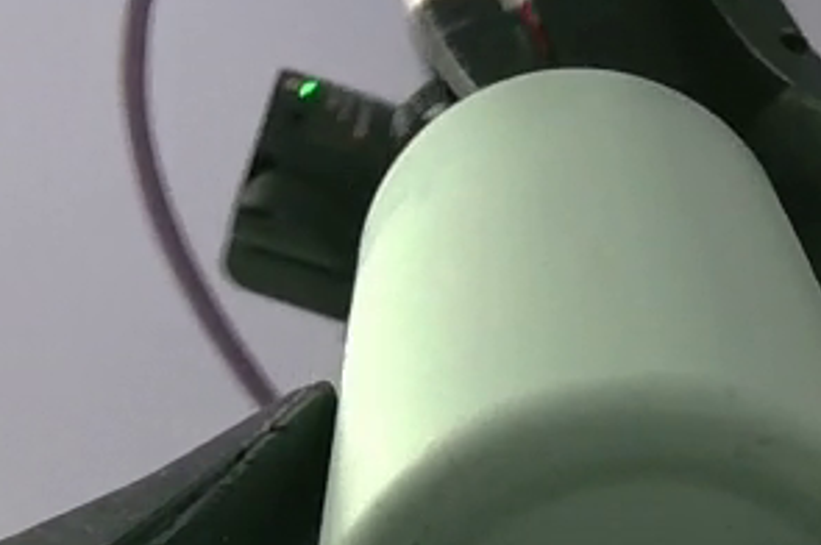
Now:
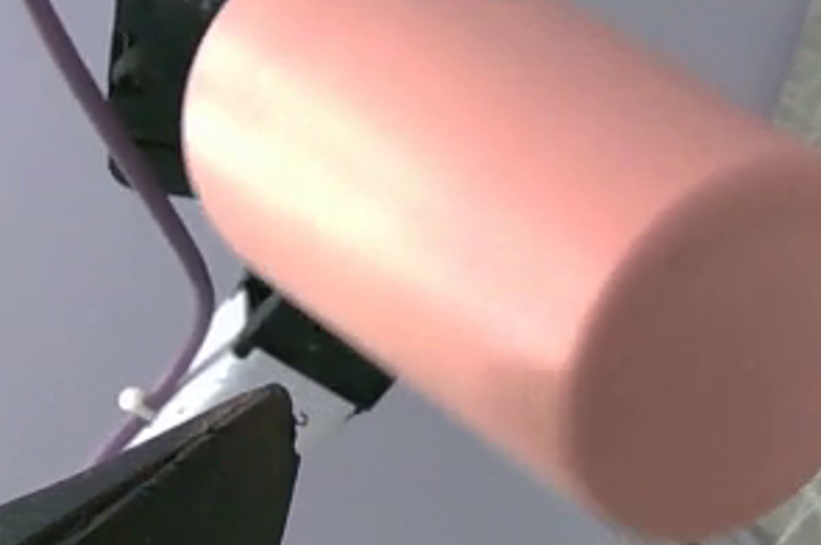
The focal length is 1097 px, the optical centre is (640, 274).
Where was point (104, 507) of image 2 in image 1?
on the gripper
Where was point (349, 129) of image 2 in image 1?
moved
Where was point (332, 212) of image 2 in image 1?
moved
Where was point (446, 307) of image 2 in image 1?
moved
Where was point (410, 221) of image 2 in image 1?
moved
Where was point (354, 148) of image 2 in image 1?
moved
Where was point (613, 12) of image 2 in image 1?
out of view
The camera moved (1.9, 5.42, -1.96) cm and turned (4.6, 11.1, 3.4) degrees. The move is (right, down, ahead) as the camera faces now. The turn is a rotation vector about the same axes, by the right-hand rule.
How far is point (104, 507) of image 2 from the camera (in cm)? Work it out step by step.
Match in image 1: it moves with the camera, so can't triangulate
Depth by eye ~ 9.9 cm
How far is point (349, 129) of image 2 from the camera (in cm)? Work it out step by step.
Match in image 1: it moved, so can't triangulate
Depth by eye ~ 17.8 cm
